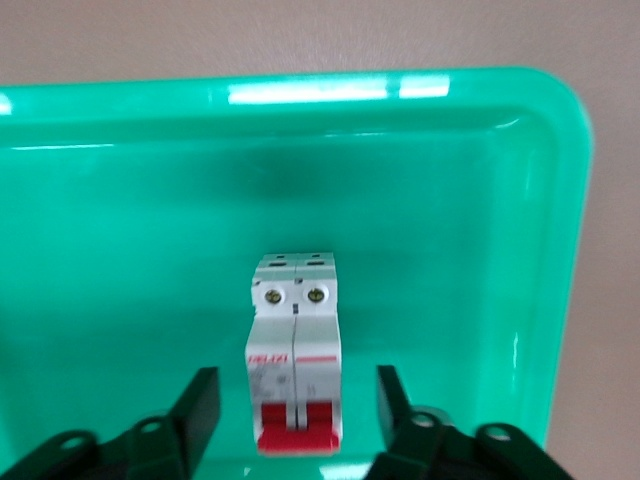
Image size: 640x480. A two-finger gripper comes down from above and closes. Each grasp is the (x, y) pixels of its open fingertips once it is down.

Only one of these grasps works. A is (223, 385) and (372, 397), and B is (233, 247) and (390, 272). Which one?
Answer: A

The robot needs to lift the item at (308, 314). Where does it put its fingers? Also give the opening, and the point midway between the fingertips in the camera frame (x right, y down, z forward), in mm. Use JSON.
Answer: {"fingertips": [[231, 346], [363, 339]], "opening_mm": 58, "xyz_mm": [-11, 44, 170]}

